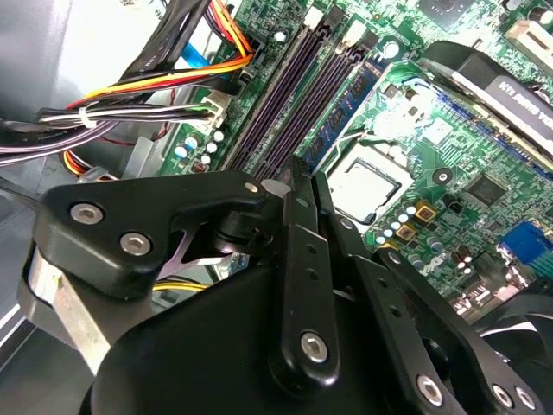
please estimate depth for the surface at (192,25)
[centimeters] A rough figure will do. 14 centimeters.
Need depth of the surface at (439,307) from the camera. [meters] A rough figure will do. Looks like 0.11 meters.
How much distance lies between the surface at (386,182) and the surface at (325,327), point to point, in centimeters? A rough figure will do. roughly 16 centimeters
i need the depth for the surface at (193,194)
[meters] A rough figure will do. It's roughly 0.10 meters from the lens.
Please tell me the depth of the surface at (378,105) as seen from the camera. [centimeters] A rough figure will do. Its depth is about 20 centimeters.
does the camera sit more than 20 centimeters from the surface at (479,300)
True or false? True.
